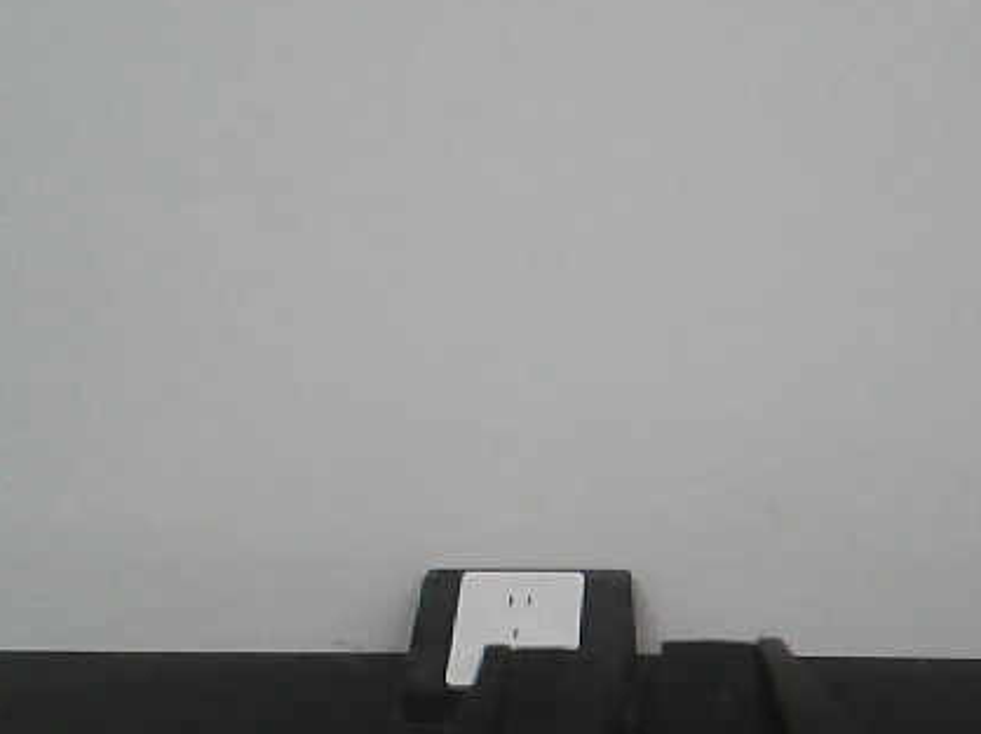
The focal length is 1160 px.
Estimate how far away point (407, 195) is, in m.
0.755
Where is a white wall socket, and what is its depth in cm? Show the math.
Location: (508, 608)
Edges: (454, 629), (578, 629)
Size in pixels = 578 - 454 = 124 px
Physical size ≈ 8.4 cm
Depth = focal length · physical size / size in pixels = 1160 · 8.4 / 124 = 78.6 cm
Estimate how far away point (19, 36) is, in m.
0.749
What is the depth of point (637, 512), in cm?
80.5
